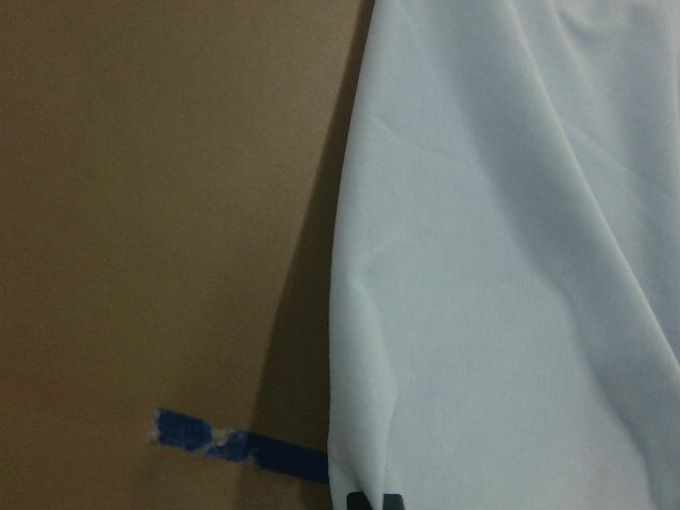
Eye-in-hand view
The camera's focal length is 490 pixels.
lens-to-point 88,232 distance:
0.145 metres
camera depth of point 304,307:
0.177 metres
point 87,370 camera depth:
0.144 metres
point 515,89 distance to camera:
0.224 metres
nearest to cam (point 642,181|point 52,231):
point 52,231
